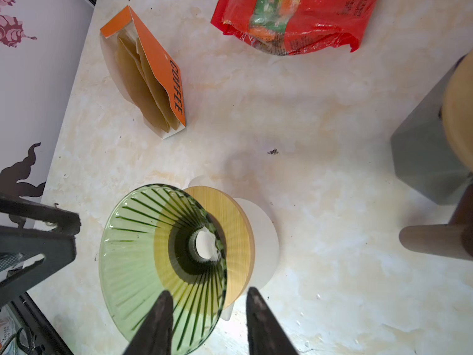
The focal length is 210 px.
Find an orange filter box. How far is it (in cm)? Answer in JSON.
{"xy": [144, 70], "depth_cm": 27.9}
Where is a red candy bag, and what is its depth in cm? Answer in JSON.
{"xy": [280, 26], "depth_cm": 23.9}
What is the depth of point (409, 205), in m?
0.192
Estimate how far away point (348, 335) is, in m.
0.200
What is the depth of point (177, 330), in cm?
13.5
